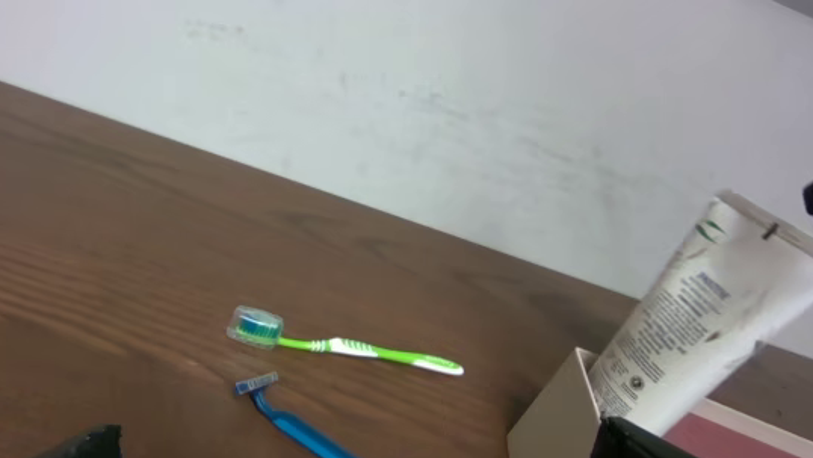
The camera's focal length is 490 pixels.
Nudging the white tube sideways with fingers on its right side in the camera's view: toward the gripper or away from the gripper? toward the gripper
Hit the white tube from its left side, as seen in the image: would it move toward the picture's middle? no
